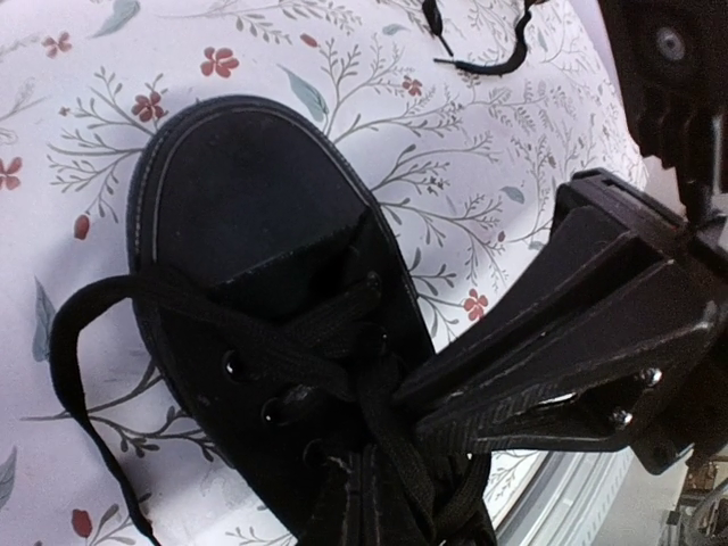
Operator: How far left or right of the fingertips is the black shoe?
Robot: Something like 2.2cm left.
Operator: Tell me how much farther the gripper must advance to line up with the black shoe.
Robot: About 1.8cm, forward only.
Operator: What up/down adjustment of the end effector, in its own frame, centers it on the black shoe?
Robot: Jog 4.4cm up.
